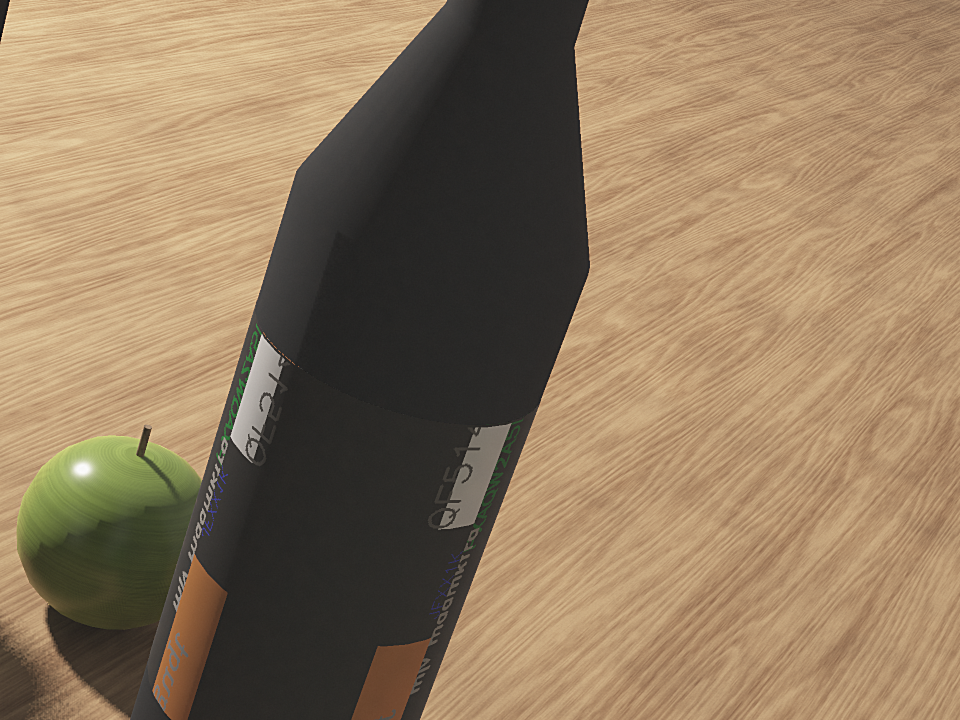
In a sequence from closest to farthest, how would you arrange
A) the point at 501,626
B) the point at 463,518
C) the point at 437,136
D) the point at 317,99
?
the point at 437,136, the point at 463,518, the point at 501,626, the point at 317,99

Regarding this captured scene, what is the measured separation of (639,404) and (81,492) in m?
0.372

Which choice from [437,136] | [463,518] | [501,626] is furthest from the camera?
[501,626]

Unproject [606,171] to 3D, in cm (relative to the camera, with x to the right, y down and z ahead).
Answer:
(7.9, -11.8, 119.1)

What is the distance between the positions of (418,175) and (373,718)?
14.7 centimetres

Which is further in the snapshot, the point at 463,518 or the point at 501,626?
the point at 501,626

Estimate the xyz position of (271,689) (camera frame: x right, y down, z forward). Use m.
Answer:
(-0.053, 0.083, 0.480)

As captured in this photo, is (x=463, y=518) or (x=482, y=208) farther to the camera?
(x=463, y=518)

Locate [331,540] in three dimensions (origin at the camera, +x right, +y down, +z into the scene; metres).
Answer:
(-0.036, 0.044, 0.461)

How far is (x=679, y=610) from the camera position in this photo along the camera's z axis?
0.721m

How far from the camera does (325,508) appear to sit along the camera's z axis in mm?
458

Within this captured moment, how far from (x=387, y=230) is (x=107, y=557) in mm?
179

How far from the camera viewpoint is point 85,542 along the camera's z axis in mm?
561

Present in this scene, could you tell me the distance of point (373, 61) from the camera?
1.242 m

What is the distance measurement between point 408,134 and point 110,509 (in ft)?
0.606

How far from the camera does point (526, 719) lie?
62.3 cm

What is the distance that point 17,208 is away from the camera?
0.854m

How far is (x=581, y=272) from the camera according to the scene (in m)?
0.458

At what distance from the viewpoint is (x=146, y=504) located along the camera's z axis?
56.6cm

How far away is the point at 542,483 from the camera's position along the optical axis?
30.66 inches

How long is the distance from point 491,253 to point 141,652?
22.0 centimetres

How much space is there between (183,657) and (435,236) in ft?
0.453
